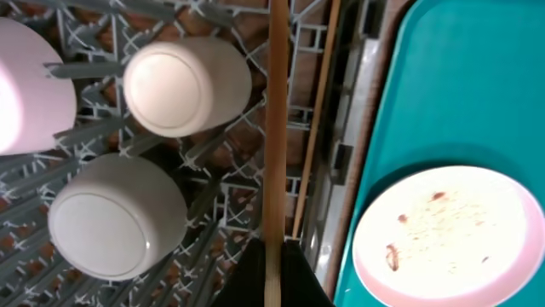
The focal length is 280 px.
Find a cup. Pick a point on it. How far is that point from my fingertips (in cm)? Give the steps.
Where the fingertips would meet: at (270, 252), depth ~ 9.5 cm
Cup: at (186, 78), depth ~ 16.0 cm
Ahead = object depth - fingertip depth = 16.0 - 9.5 = 6.5 cm
Right of the fingertips ~ -5.0 cm
Down from the fingertips ~ -7.8 cm
Total distance = sqrt(ahead**2 + right**2 + down**2) = sqrt(6.5**2 + (-5.0)**2 + (-7.8)**2) = 11.3 cm
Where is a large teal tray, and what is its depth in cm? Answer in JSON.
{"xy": [461, 116], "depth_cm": 26.4}
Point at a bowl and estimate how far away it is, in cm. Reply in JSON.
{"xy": [449, 242], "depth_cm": 29.9}
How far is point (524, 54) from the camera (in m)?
0.24
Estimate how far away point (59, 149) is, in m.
0.30
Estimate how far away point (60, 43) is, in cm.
26.2
